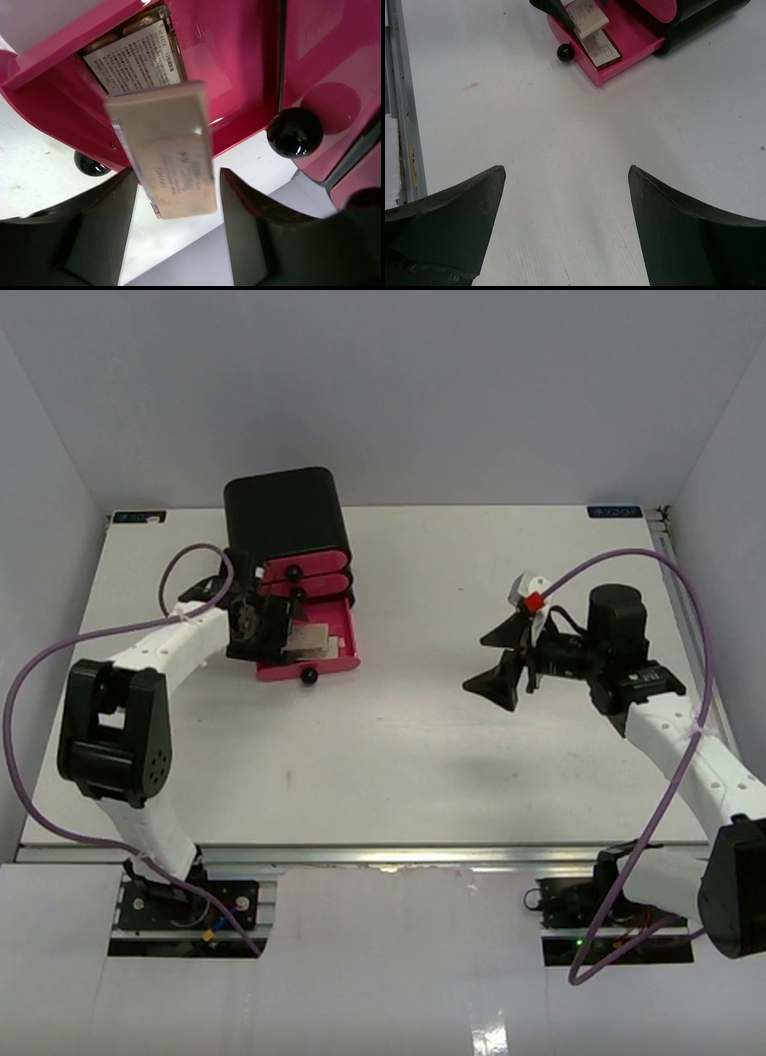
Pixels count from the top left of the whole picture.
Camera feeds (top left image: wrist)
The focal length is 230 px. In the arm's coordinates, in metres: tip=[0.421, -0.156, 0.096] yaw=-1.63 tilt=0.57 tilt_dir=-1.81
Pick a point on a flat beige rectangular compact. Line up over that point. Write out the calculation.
Flat beige rectangular compact: pixel (167, 151)
Spot straight below the gripper: (177, 171)
Offset right in the image: about -0.007 m
Offset up in the image: about 0.037 m
Image right, in the arm's axes = (cos(yaw), sin(yaw)) = (cos(-1.63), sin(-1.63)) = (-0.059, -0.998)
Image up, in the arm's axes = (-sin(yaw), cos(yaw)) = (0.998, -0.059)
Move = offset right * image right + offset up * image up = -0.007 * (-0.059, -0.998) + 0.037 * (0.998, -0.059) = (0.037, 0.005) m
New position = tip + move = (0.421, -0.156) + (0.037, 0.005) = (0.458, -0.151) m
Distance to move = sqrt(0.037^2 + 0.005^2) = 0.037 m
Lined up before the move (within 0.02 m)? 0.037 >= 0.02, so no
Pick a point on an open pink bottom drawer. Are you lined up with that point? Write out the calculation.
Open pink bottom drawer: pixel (238, 89)
Spot straight below the gripper: (177, 171)
Offset right in the image: about 0.096 m
Offset up in the image: about -0.020 m (as if seen from straight overhead; perspective puts the point's pixel above the landing spot)
Image right, in the arm's axes = (cos(yaw), sin(yaw)) = (cos(-1.63), sin(-1.63)) = (-0.059, -0.998)
Image up, in the arm's axes = (-sin(yaw), cos(yaw)) = (0.998, -0.059)
Move = offset right * image right + offset up * image up = 0.096 * (-0.059, -0.998) + (-0.020) * (0.998, -0.059) = (-0.026, -0.095) m
New position = tip + move = (0.421, -0.156) + (-0.026, -0.095) = (0.395, -0.251) m
Distance to move = sqrt((-0.026)^2 + (-0.095)^2) = 0.098 m
Lined up (within 0.02 m)? 0.098 >= 0.02, so no
